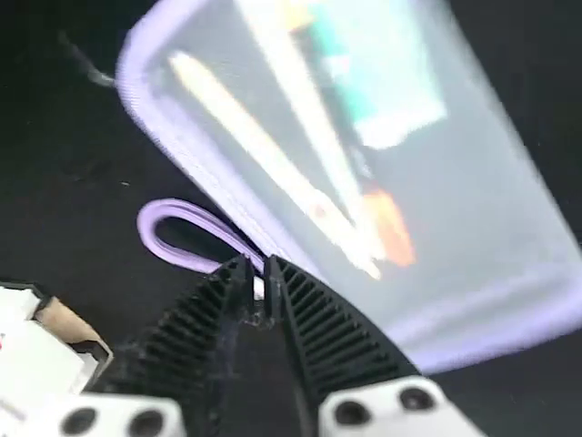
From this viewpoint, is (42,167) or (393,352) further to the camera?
(42,167)

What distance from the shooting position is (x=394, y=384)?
8.1cm

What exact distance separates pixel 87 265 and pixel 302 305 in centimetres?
16.8

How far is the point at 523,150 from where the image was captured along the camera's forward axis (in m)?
0.194

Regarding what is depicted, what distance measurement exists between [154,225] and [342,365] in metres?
0.155

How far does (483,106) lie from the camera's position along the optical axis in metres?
0.187

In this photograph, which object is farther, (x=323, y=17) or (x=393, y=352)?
(x=323, y=17)

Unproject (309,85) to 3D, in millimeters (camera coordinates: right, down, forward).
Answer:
(11, -57, 186)

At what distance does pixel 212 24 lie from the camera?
0.176 m

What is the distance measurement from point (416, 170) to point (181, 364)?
0.151 m

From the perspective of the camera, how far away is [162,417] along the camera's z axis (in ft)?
0.246

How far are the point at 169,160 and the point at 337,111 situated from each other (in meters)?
0.085

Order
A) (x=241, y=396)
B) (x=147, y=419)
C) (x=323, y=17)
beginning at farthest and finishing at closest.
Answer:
(x=241, y=396), (x=323, y=17), (x=147, y=419)

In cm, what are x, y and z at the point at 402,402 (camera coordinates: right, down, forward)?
(2.2, 3.6, 7.9)

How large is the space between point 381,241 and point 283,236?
0.172ft

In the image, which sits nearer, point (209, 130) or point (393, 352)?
point (393, 352)

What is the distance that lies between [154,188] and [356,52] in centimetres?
11.7

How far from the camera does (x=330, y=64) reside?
0.596 ft

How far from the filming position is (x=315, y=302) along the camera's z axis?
111 millimetres

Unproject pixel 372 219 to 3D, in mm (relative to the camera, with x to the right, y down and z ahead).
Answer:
(45, 4, 215)

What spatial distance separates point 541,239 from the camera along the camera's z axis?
0.707 feet

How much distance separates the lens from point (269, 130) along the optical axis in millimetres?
196

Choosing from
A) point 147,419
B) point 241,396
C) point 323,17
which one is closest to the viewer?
point 147,419
